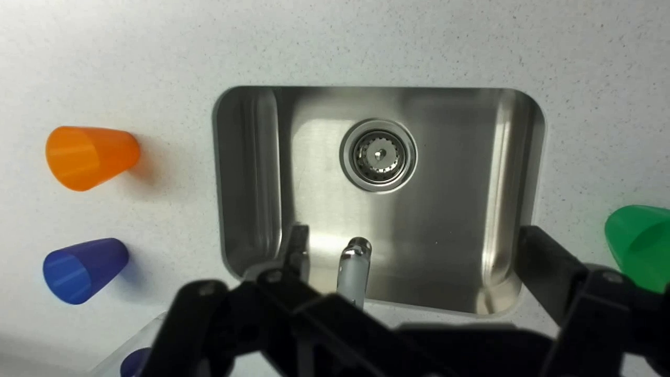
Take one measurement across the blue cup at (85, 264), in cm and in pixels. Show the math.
Physical span ≈ 7.0 cm
Edge pixels: (79, 243), (95, 293)
Span in pixels = √((95 − 79)² + (293 − 243)²) = 52 px
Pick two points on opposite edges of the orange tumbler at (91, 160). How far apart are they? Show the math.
Physical span ≈ 7.1 cm
Edge pixels: (91, 187), (93, 128)
Span in pixels = √((93 − 91)² + (187 − 128)²) = 59 px
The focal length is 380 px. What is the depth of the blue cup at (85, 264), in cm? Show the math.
Distance from the camera = focal length × physical span / span in pixels = 380 × 7.0 / 52 = 51.2 cm
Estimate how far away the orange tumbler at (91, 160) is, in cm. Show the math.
Distance from the camera = focal length × physical span / span in pixels = 380 × 7.1 / 59 = 45.7 cm
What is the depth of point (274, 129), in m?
0.601
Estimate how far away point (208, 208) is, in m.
0.513
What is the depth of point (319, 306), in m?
0.095
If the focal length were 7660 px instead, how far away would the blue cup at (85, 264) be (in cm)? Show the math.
Distance from the camera = focal length × physical span / span in pixels = 7660 × 7.0 / 52 = 1031.2 cm
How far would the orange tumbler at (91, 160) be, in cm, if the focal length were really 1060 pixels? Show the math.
Distance from the camera = focal length × physical span / span in pixels = 1060 × 7.1 / 59 = 127.6 cm
